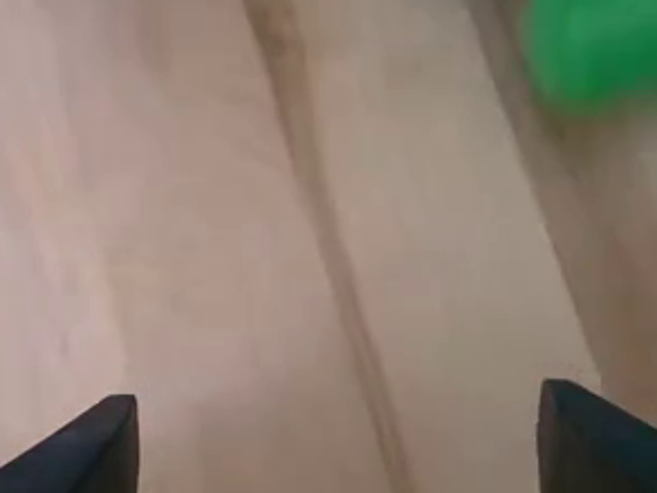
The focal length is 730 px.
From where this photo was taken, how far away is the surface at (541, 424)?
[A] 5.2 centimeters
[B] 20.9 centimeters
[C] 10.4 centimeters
[C]
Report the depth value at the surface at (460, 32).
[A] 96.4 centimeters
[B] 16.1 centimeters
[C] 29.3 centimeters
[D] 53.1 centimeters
[B]
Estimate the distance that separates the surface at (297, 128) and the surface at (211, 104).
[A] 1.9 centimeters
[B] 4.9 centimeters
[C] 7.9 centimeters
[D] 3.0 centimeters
[A]
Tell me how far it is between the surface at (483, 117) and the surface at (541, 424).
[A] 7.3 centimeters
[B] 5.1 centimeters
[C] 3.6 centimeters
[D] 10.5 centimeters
[A]
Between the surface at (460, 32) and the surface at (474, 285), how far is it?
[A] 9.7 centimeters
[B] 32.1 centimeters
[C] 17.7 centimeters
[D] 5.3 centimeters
[D]
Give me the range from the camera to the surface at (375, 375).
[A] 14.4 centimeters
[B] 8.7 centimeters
[A]
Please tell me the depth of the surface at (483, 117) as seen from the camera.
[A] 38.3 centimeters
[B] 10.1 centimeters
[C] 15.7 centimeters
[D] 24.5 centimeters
[C]
